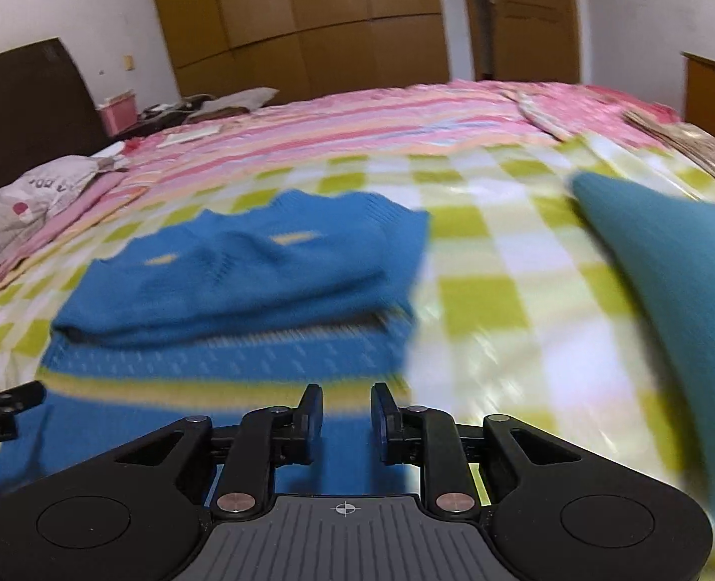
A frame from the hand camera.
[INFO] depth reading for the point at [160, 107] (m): 1.48
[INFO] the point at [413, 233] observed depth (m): 0.29
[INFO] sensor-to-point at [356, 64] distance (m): 1.88
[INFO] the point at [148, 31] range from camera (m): 1.57
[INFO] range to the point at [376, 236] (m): 0.28
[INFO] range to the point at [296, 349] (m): 0.23
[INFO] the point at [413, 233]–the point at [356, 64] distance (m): 2.03
